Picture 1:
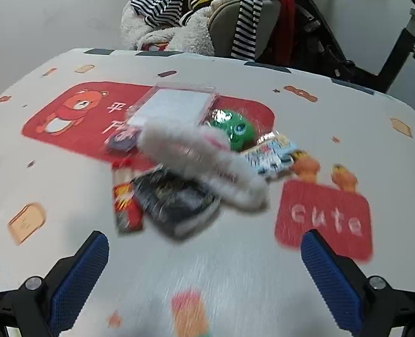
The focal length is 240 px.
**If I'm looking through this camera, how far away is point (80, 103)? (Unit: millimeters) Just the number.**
347

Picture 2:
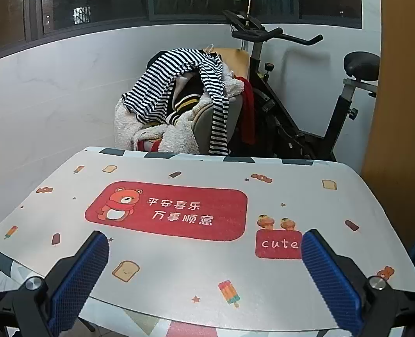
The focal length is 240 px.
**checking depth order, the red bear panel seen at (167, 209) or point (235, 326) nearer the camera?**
point (235, 326)

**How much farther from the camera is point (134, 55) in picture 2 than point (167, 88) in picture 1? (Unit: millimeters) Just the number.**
845

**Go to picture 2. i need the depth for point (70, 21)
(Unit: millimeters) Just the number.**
1025

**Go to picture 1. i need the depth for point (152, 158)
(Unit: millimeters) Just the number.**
190

